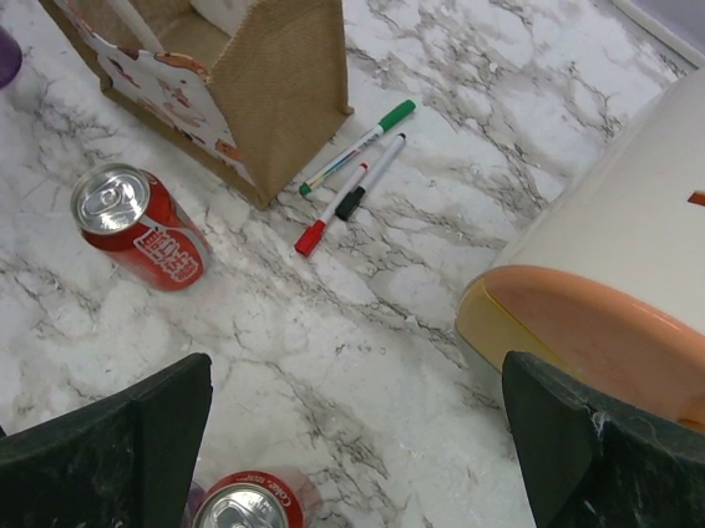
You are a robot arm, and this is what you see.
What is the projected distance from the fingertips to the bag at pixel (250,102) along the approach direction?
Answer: 10.2 inches
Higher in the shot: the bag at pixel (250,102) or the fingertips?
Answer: the bag at pixel (250,102)
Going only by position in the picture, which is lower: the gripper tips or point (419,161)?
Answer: the gripper tips
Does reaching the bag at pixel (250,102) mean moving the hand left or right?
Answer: left
